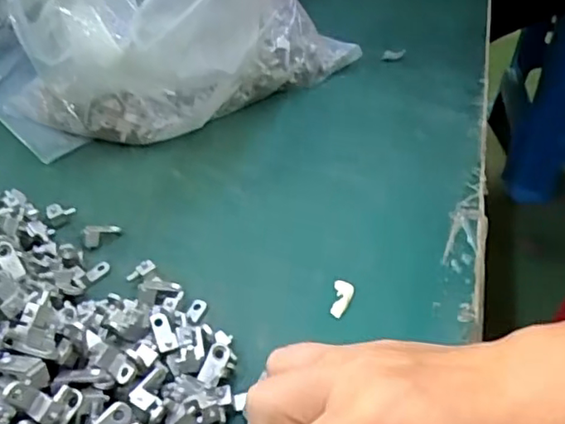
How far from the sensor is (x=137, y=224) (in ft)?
1.278

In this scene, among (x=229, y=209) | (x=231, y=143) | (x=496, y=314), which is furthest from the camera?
(x=496, y=314)

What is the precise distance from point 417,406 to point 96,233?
0.238 metres

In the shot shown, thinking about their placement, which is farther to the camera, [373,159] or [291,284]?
[373,159]

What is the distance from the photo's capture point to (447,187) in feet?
1.255

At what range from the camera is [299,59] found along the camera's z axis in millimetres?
474

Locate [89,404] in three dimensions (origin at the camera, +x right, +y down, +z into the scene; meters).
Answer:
(-0.083, 0.083, 0.260)

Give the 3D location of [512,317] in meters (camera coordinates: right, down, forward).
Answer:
(0.493, 0.227, 1.292)

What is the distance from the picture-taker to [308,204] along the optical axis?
393 millimetres

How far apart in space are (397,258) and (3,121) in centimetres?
35.1

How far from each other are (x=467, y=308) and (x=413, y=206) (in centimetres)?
8.3

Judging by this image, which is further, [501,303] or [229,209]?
[501,303]

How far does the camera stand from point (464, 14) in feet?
1.814

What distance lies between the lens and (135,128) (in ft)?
1.484

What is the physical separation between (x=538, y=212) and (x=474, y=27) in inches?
35.00

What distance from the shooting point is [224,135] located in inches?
17.51

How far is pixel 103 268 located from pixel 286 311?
0.116 meters

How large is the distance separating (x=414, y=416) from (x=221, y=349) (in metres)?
0.118

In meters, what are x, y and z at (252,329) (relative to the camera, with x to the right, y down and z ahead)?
(-0.016, 0.063, 0.323)

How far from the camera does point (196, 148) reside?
43.7 centimetres

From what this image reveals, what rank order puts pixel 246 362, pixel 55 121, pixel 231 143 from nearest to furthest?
pixel 246 362
pixel 231 143
pixel 55 121

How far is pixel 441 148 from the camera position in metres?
0.411

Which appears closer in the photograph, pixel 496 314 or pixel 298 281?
pixel 298 281
